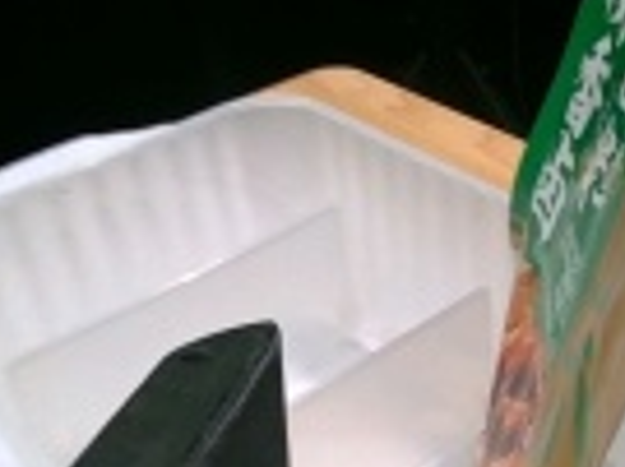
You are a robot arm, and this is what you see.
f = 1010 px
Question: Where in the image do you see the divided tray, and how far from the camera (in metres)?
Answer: [94, 228], 0.35 m

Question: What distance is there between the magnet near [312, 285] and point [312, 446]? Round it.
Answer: magnet not found

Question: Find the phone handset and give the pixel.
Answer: not in frame

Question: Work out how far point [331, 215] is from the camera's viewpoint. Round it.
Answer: 0.36 m

